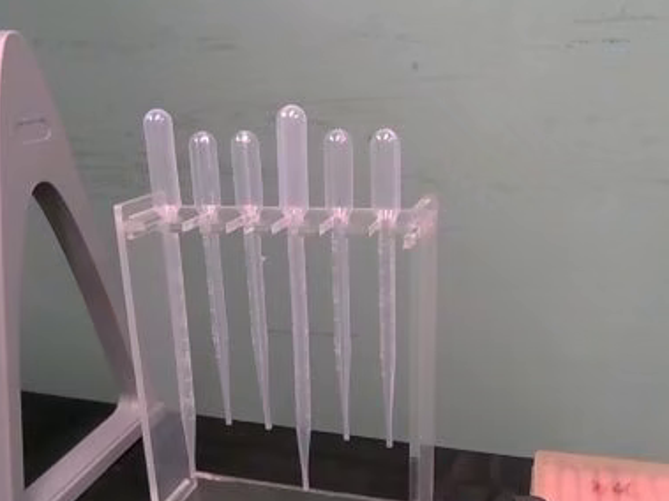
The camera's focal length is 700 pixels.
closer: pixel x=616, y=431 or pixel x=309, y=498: pixel x=309, y=498
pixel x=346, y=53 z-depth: 28.1 inches
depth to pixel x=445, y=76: 27.1 inches
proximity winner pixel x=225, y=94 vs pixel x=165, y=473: pixel x=165, y=473
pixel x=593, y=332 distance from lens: 28.1 inches
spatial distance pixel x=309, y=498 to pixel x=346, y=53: 18.2 inches
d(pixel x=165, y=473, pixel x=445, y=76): 18.4 inches
